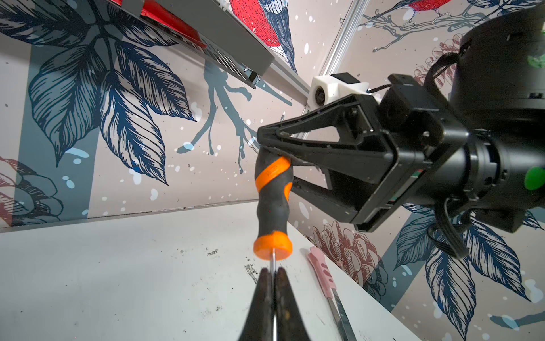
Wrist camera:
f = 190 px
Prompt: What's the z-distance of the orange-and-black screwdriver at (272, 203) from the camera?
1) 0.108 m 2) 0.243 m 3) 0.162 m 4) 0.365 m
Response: 1)

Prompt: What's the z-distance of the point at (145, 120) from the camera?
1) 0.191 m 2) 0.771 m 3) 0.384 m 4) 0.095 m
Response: 3)

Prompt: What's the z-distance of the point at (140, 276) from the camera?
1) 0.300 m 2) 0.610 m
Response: 1)

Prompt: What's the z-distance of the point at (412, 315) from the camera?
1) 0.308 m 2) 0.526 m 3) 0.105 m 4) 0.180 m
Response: 2)

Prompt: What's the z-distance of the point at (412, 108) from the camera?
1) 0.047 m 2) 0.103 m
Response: 2)

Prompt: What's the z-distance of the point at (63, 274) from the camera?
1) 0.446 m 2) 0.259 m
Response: 2)

